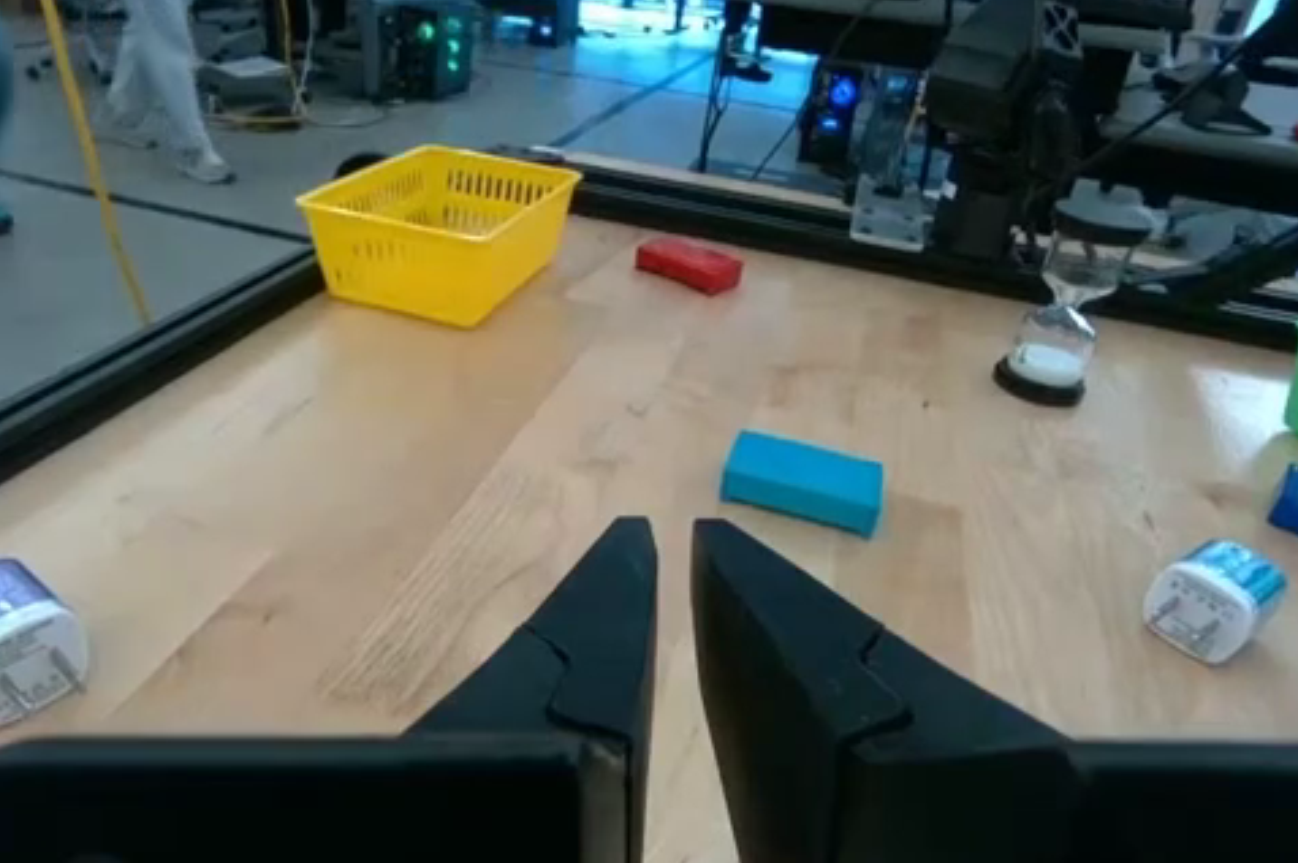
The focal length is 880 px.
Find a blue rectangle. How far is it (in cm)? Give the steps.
Location: (802, 478)
Endpoints: (727, 461), (885, 502)
Apparent size = √((885 - 727)² + (502 - 461)²) = 163 px
True size ≈ 6.2 cm
Distance = focal length × true size / apparent size = 880 × 6.2 / 163 = 33.5 cm
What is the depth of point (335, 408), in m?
0.39
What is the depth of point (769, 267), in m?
0.60
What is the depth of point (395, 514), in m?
0.33
